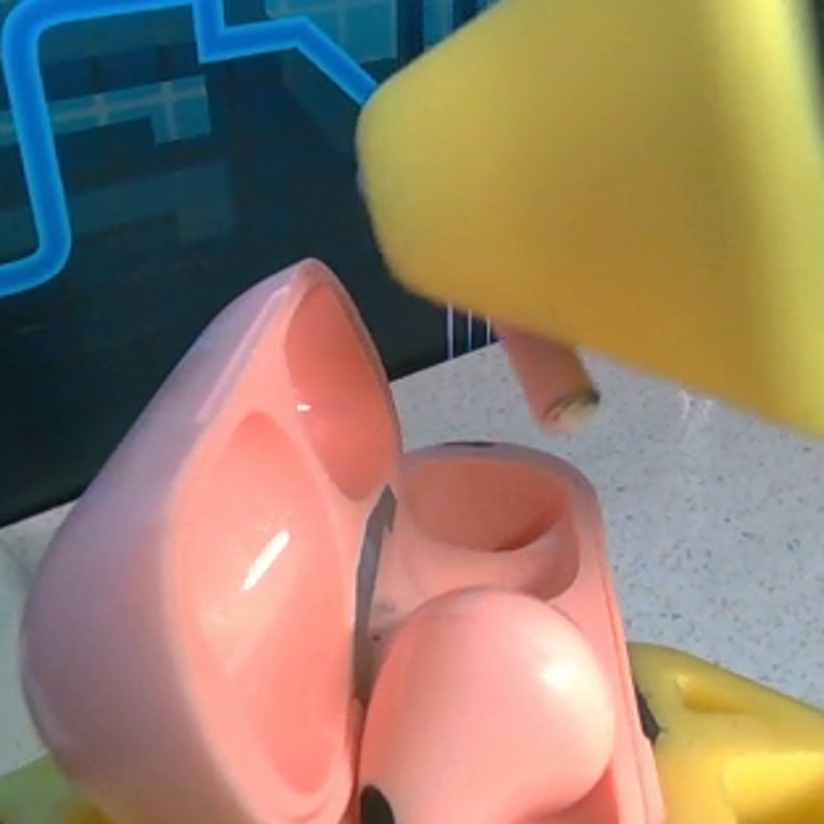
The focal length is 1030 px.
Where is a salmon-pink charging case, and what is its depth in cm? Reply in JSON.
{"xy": [259, 527], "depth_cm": 7.2}
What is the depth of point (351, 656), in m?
0.077
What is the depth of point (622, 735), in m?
0.071
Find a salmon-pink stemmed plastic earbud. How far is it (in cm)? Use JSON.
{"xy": [493, 720], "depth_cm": 6.8}
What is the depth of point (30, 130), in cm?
52.4
